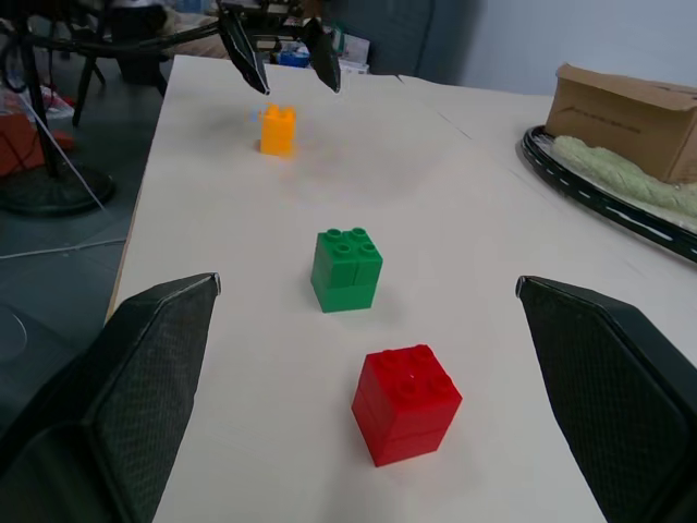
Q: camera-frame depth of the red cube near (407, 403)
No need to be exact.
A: 16 cm.
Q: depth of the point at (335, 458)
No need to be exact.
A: 18 cm.
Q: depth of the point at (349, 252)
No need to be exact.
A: 23 cm.
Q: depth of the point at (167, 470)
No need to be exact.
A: 7 cm.
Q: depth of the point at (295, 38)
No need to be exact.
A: 38 cm.
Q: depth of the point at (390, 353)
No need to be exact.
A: 17 cm.
